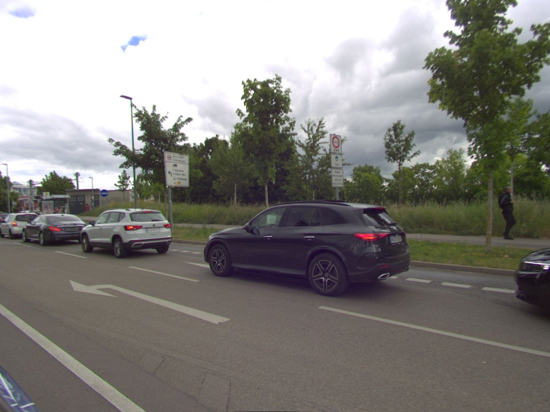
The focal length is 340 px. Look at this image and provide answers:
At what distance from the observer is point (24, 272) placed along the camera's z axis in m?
9.02

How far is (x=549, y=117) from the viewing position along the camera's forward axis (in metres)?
16.2

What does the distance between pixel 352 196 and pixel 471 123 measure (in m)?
44.3

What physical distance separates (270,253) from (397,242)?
7.79 ft

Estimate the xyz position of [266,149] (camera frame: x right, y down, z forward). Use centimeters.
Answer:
(-36, -223, 1397)

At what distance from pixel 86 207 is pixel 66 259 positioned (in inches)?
1731

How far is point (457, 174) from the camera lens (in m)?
75.8

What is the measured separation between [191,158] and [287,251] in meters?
15.4

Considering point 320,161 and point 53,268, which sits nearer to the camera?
point 53,268

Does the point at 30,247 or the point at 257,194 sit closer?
the point at 30,247

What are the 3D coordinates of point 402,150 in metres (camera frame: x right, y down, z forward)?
(6.65, -2.80, 17.95)

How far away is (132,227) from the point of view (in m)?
10.9

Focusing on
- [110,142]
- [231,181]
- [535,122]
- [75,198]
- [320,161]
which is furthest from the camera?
[75,198]

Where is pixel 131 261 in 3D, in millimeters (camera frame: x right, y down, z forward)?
(-4531, 1703, 10790)

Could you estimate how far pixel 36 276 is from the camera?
8.43 meters

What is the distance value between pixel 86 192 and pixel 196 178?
38.5m

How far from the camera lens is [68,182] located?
5864cm

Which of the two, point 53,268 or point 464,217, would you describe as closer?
point 53,268

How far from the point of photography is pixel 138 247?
10843 mm

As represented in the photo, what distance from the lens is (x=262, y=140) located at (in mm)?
14113

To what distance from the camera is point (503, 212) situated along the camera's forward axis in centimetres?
1238

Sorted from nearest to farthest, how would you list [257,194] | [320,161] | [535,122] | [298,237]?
[298,237] < [535,122] < [320,161] < [257,194]

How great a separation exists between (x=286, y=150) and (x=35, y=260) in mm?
9947
